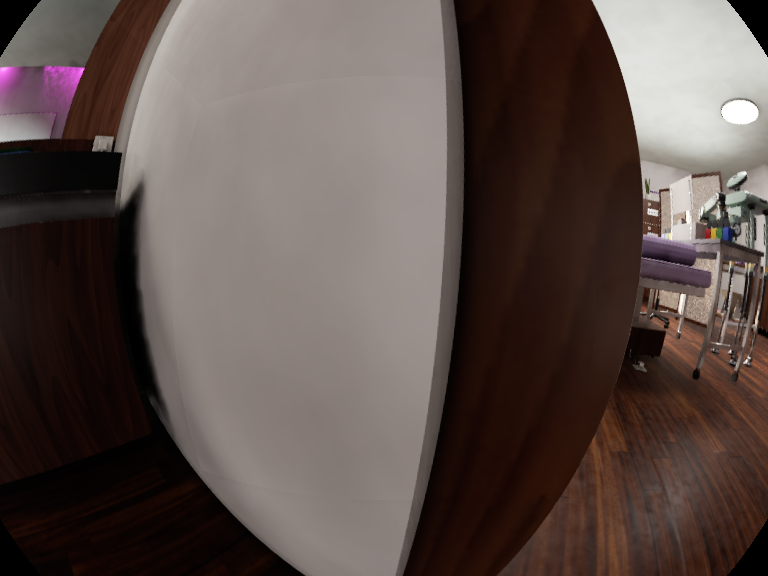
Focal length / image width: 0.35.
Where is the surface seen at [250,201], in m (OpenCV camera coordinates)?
(-0.089, -0.058, 0.159)

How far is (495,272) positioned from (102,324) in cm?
64.6

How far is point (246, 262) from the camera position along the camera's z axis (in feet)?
0.551

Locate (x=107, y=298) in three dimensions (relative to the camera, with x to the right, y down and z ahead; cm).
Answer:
(-54.3, 2.1, 33.0)

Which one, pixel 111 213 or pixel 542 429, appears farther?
pixel 111 213

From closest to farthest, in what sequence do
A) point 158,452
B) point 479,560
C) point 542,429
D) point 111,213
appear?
point 542,429
point 479,560
point 111,213
point 158,452

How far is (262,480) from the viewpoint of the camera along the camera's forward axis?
0.740 feet

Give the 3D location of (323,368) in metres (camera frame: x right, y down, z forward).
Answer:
(-0.034, 0.045, 0.143)

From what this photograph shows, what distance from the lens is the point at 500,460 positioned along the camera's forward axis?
5.25 inches

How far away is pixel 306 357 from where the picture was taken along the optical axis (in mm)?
148

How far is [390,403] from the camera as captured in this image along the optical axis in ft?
0.405

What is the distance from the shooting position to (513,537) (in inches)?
5.10

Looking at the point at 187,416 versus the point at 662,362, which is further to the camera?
the point at 662,362

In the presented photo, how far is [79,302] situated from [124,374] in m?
0.181

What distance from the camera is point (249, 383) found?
190mm

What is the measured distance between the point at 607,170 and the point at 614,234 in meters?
0.031

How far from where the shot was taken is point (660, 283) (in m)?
0.862

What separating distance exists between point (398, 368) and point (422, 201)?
0.073 meters

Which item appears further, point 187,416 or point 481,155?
point 187,416

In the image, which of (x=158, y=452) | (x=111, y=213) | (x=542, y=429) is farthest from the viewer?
(x=158, y=452)

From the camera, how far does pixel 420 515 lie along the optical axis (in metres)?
0.169

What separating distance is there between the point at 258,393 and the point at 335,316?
11.4 cm

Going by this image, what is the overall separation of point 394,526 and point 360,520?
3.3 cm
